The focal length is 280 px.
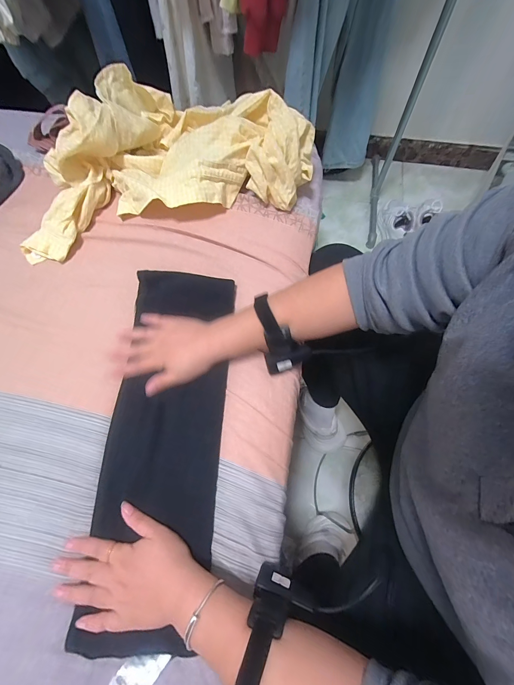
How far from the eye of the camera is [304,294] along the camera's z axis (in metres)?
0.359

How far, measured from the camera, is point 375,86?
1.010 m

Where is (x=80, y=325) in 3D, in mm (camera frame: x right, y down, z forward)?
(-284, -27, 456)

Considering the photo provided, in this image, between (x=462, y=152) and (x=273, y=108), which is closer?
(x=273, y=108)

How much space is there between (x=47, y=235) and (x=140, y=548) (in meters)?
0.513

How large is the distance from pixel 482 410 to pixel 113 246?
1.827 ft

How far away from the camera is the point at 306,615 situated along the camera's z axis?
304mm

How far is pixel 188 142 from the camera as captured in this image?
0.498 meters

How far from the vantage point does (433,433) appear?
25.8cm

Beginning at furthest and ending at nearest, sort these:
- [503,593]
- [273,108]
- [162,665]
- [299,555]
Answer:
1. [299,555]
2. [273,108]
3. [162,665]
4. [503,593]

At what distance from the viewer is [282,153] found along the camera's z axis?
0.469m

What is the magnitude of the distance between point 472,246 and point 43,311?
0.576m

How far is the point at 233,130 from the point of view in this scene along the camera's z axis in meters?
0.486

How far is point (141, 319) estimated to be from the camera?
457 millimetres

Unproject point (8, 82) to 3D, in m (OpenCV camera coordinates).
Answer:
(-0.644, -0.676, 0.736)

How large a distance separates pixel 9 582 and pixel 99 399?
0.224 metres

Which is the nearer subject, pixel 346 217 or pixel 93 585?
pixel 93 585

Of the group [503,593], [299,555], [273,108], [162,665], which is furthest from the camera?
[299,555]

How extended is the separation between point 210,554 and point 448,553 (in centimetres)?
27.4

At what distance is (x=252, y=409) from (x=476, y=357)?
0.922 feet

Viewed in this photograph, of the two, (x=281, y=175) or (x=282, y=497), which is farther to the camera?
(x=281, y=175)

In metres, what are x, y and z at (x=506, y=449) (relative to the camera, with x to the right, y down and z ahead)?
(0.184, 0.079, 0.209)

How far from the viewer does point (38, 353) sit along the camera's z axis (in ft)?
1.435
